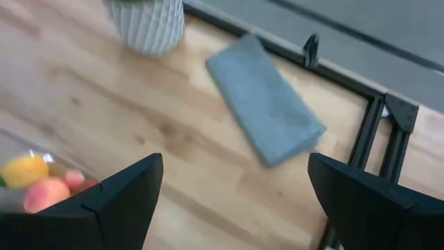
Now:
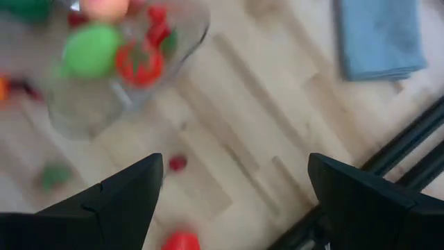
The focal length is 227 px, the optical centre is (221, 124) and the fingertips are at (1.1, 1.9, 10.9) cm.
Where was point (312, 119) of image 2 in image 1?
[257, 213]
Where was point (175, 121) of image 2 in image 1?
out of view
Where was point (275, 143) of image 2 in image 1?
out of view
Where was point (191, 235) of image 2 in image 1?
out of view
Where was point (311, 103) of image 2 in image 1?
[249, 200]
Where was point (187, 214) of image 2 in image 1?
out of view
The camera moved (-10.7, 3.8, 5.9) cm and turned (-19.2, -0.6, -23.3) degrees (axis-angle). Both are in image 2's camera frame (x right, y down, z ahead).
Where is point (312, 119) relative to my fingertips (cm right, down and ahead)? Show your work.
Same point in image 1: (257, 213)
Lens distortion: small
With the camera's turn undone = (257, 213) rotated by (19.2, 0.6, 23.3) degrees = (236, 141)
Shift in x = 236 - 312 = -76 px
Pixels from centre = 236 - 221 = 15 px
Depth = (focal length * move right - pixels from centre * move ahead) / shift = (227 * (-10.7) - 15 * 5.9) / (-76) = (-2428.9 - 88.5) / (-76) = -2517.4 / (-76) = 33.1 cm
Right of the camera = (x - centre x) * depth / focal length = (312 - 221) * 33.1 / 227 = 13.3 cm
Down from the camera = (y - centre y) * depth / focal length = (119 - 124) * 33.1 / 227 = -0.7 cm
Offset = (right, down, depth) - fingertips = (13.3, -0.7, 33.1) - (1.1, 1.9, 10.9) = (12.2, -2.6, 22.2) cm
Would closing now pinch that exact spot? no
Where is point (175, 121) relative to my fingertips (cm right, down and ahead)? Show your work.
Same point in image 1: out of view, so can't triangulate
Estimated depth ≈ 30.5 cm
Right of the camera = (x - centre x) * depth / focal length = (175 - 221) * 30.5 / 227 = -6.2 cm
Down from the camera = (y - centre y) * depth / focal length = (121 - 124) * 30.5 / 227 = -0.4 cm
Offset = (right, down, depth) - fingertips = (-6.2, -0.4, 30.5) - (1.1, 1.9, 10.9) = (-7.3, -2.3, 19.6) cm
Would closing now pinch that exact spot? no
